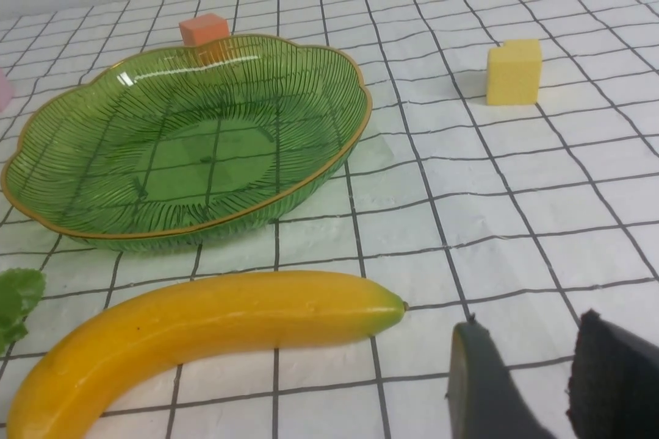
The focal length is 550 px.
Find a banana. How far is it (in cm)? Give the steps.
Pixel: (247, 311)
Endpoints: (13, 401), (361, 278)
Size in the image = √((361 − 13)² + (401 − 278)²) = 369 px
True size ≈ 16.0 cm
Depth = focal length × true size / size in the image = 550 × 16.0 / 369 = 23.8 cm
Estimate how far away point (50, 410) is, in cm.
22.4
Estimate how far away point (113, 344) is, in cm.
24.5
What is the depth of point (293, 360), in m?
0.269
